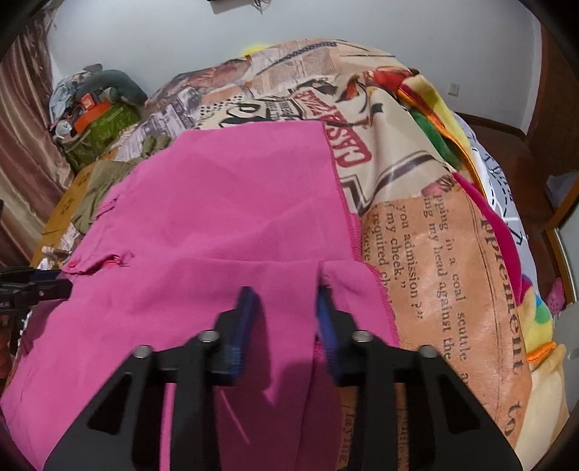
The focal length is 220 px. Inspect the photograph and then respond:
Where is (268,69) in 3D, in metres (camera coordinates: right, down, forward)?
(-0.033, -0.396, 0.406)

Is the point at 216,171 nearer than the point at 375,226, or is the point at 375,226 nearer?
the point at 375,226

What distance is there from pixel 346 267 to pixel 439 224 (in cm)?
8.8

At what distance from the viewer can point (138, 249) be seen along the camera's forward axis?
0.561 feet

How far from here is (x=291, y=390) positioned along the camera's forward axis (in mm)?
96

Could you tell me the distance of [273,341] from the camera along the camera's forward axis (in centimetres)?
10.7

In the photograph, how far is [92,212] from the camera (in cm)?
32.3

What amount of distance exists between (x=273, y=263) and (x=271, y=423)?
0.292ft

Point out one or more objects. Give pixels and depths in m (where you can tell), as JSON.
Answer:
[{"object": "newspaper-print cover", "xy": [434, 235], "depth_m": 0.138}, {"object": "pink pants", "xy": [224, 217], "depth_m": 0.180}, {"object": "colourful blanket", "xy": [536, 326]}, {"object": "brown cardboard box", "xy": [69, 202]}]

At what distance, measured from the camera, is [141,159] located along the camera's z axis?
0.319 meters

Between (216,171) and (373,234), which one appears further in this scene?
(216,171)

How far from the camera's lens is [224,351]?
72 mm

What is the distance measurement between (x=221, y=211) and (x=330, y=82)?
33.8 centimetres

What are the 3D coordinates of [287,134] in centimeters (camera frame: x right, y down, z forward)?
(0.5, -11.0, 21.5)

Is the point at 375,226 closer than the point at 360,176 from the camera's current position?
Yes

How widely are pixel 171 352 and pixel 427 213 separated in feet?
0.595

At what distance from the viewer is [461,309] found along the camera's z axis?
107 mm

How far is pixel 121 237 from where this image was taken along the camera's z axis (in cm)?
18.7
